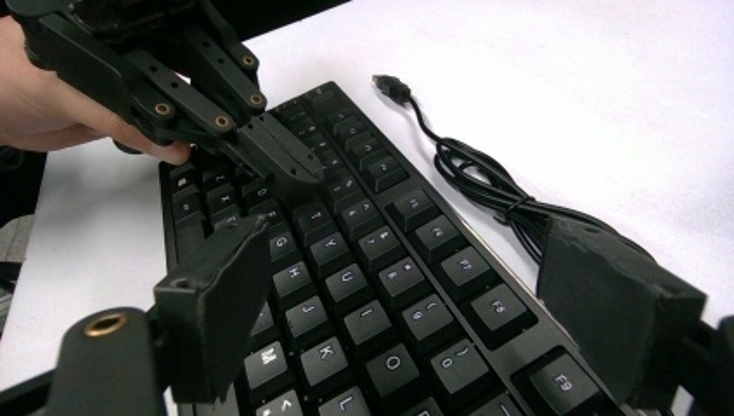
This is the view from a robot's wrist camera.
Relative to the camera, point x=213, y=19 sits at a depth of 18.3 centimetres.
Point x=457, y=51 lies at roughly 29.0 centimetres from the camera.
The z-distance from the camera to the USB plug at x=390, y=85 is 25.8 centimetres.
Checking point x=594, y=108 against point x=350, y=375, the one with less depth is point x=350, y=375.
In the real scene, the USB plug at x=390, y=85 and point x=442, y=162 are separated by 8.2 centimetres, point to point.
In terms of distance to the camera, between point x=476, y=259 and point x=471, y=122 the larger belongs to point x=471, y=122.
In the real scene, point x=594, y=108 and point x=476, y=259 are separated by 14.1 centimetres, point to point.
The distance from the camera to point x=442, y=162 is 20.6 centimetres.
